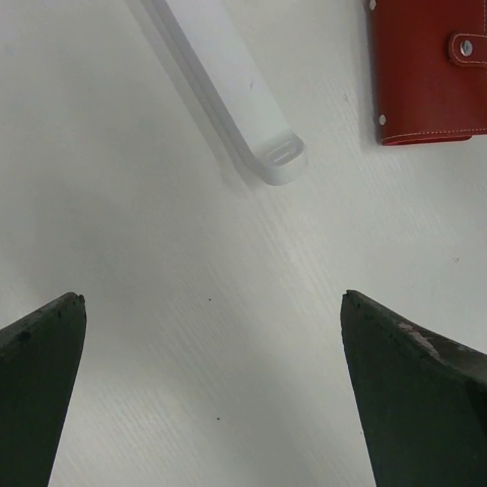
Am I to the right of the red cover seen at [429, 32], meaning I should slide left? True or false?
false
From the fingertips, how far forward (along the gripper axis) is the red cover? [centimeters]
18.6
